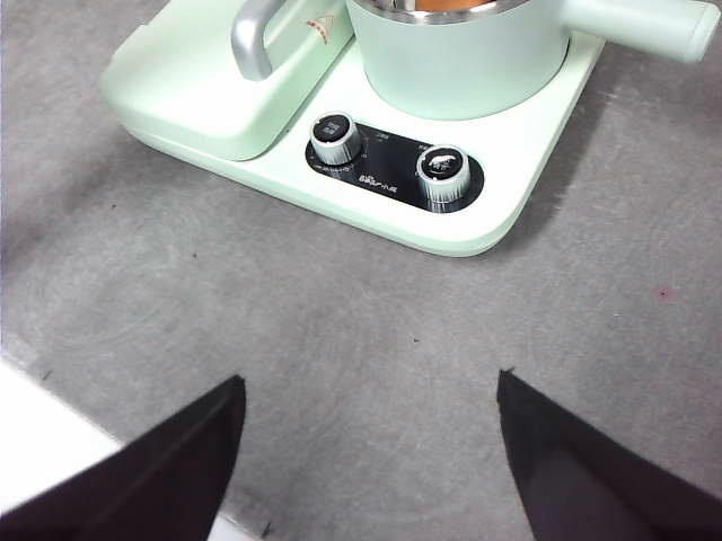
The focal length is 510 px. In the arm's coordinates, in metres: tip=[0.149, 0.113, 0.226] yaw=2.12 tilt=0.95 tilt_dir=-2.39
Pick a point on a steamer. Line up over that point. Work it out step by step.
Steamer: pixel (461, 55)
Spot straight below the gripper: (463, 506)
Offset right in the picture ≈ 0.032 m
Offset up in the picture ≈ 0.240 m
Picture right, in the arm's axes = (cos(yaw), sin(yaw)) = (cos(2.12), sin(2.12)) = (-0.522, 0.853)
Picture up, in the arm's axes = (-sin(yaw), cos(yaw)) = (-0.853, -0.522)
Move = offset right × picture right + offset up × picture up = 0.032 × (-0.522, 0.853) + 0.240 × (-0.853, -0.522) = (-0.221, -0.098) m
Target = tip + move = (0.149, 0.113) + (-0.221, -0.098) = (-0.072, 0.015) m
Distance to move = √((-0.221)² + (-0.098)²) = 0.242 m
Lined up before moving (within 0.02 m)? 0.242 ≥ 0.02, so no
